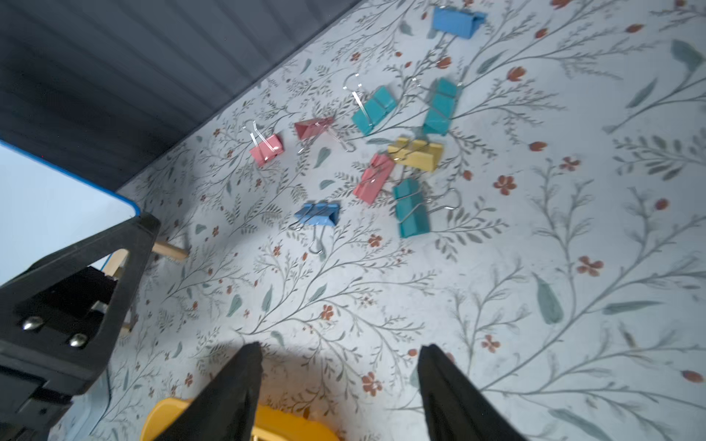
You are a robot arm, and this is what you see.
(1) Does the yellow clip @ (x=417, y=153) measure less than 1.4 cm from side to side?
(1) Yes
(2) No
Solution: 2
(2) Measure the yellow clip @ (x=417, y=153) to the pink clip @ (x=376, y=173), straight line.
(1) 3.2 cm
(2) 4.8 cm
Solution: 2
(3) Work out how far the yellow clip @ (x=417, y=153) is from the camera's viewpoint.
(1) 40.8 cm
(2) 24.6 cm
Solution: 2
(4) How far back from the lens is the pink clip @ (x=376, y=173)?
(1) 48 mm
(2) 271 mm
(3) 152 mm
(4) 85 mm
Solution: 2
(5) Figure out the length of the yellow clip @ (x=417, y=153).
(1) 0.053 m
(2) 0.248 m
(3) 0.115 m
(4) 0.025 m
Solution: 1
